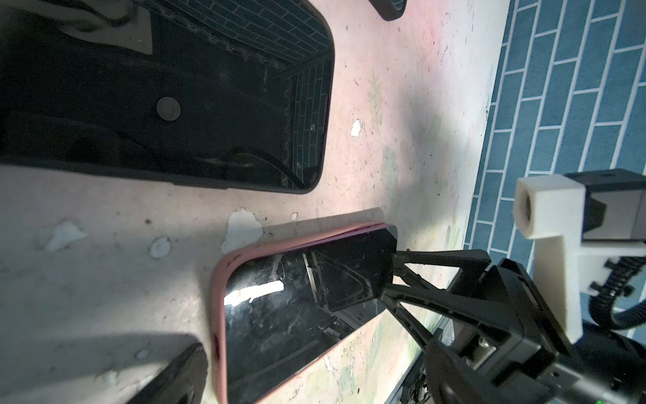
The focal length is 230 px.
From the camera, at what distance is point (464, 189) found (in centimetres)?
46.6

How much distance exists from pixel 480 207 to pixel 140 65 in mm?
742

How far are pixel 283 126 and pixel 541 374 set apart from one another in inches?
6.60

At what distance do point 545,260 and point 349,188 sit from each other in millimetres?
118

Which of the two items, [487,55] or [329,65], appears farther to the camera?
[487,55]

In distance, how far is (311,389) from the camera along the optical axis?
16.6 cm

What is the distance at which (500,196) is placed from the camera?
0.580 m

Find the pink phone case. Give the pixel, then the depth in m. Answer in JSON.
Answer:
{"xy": [217, 297], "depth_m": 0.093}

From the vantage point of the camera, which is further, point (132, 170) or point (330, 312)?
point (330, 312)

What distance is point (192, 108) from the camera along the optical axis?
73mm

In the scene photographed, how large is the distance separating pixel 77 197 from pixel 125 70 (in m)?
0.035

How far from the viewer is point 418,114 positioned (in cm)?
22.8

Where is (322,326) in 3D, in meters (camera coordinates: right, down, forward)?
(0.005, 0.061, 0.140)

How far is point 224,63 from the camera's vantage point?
7.8 centimetres

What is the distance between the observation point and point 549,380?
11.2 cm

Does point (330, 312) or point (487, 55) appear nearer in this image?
point (330, 312)

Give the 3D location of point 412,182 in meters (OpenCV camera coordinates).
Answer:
(0.106, -0.038, 0.245)

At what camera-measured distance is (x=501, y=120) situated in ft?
1.856
